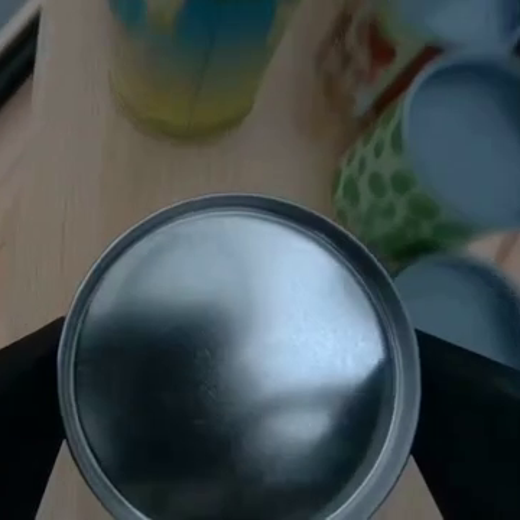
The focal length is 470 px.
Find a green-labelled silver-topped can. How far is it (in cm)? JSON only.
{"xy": [458, 171], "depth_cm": 15.7}
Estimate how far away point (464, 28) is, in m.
0.166
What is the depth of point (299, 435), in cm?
8.6
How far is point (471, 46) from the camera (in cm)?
16.3
